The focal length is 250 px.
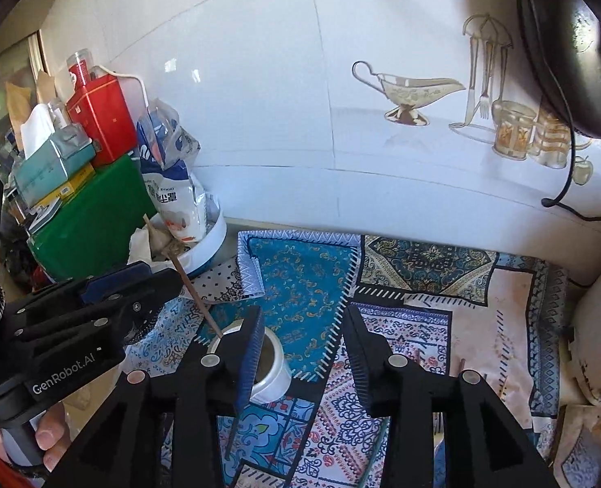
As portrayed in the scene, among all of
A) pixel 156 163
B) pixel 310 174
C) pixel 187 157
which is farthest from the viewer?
pixel 310 174

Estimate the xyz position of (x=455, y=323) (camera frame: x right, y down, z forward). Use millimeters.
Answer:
(244, 123, 327)

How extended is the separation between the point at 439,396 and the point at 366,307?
326 mm

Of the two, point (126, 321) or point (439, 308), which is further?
point (439, 308)

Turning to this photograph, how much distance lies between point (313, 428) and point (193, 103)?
51.6 cm

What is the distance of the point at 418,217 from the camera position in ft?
1.156

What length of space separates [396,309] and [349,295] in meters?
0.081

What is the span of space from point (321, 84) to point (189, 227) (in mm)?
288

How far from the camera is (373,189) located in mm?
353

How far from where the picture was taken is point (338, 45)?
0.727 feet

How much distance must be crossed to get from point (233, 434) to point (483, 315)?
42.4 cm

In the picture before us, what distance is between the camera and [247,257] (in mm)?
455

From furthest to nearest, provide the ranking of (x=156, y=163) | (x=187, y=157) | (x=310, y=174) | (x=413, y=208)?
(x=310, y=174), (x=413, y=208), (x=187, y=157), (x=156, y=163)

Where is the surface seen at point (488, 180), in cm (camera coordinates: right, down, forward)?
(25.2, -8.7, 26.1)

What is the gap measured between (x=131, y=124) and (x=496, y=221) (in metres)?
0.703

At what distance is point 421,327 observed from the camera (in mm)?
336

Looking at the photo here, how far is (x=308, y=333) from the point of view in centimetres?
36.3

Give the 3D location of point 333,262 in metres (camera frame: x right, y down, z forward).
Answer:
(0.059, 0.033, 0.453)

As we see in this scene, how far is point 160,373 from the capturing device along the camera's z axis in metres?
0.334

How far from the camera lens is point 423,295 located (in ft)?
1.210

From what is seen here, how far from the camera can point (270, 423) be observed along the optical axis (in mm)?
271

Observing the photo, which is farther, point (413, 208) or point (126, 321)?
point (413, 208)

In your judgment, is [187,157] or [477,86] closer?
[477,86]
